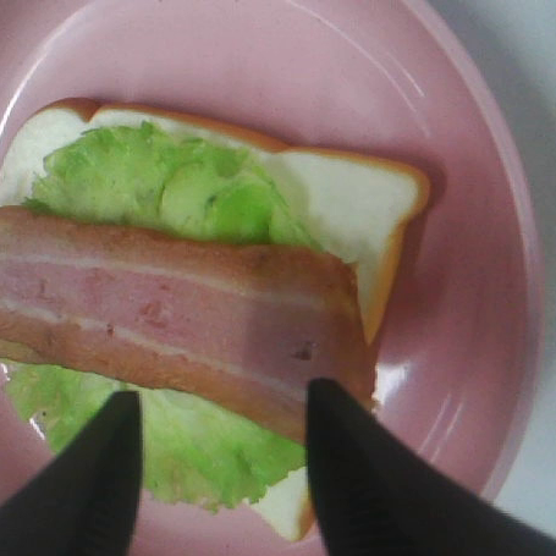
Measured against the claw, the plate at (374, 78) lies right.
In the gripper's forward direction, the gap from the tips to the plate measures 6.3 cm.
